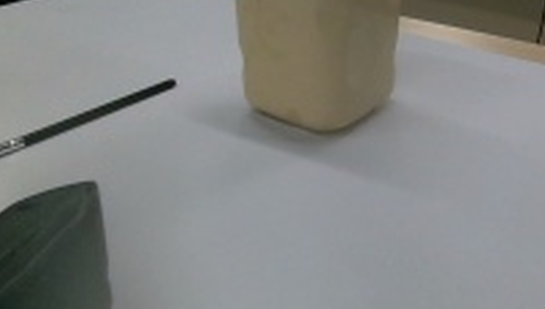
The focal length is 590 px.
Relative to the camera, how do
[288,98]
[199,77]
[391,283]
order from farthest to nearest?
[199,77]
[288,98]
[391,283]

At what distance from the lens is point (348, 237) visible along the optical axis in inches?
10.87

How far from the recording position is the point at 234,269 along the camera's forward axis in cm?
26.2

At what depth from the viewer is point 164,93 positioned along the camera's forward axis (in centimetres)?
42.5

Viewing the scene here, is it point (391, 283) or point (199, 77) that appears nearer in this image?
point (391, 283)

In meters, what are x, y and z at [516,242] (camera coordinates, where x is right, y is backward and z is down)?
(0.114, -0.263, 0.041)

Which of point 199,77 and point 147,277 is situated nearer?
point 147,277

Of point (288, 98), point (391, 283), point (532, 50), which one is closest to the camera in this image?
point (391, 283)

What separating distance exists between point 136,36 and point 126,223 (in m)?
0.277

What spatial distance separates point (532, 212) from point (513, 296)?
64mm

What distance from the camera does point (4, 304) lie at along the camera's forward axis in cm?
6.5

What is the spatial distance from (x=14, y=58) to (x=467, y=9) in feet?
4.346

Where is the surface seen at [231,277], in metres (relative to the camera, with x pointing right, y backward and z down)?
(-0.017, -0.257, 0.053)

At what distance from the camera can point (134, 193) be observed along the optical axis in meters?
0.319

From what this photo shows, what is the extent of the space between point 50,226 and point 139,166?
271 millimetres

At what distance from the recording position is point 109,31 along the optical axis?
21.63 inches

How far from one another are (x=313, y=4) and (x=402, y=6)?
144.8 centimetres

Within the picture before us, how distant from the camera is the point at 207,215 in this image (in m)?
0.298

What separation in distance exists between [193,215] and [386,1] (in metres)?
0.167

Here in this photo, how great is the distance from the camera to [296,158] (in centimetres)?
34.1

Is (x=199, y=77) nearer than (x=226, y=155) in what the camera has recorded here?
No

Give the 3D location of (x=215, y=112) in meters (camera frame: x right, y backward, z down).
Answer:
(-0.036, -0.396, -0.028)

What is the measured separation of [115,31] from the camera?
54.9cm
